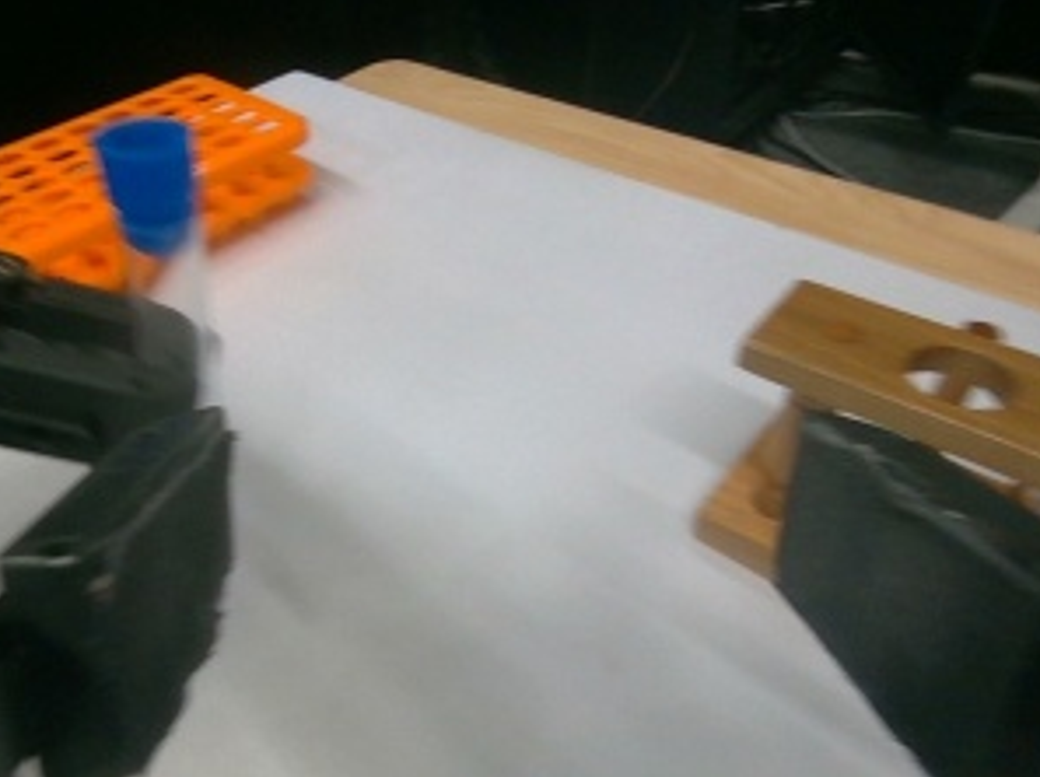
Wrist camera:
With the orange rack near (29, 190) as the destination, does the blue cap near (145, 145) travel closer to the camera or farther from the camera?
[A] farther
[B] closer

A

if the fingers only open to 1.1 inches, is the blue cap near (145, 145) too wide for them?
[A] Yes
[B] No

B

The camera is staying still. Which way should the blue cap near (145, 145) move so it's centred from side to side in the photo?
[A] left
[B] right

B

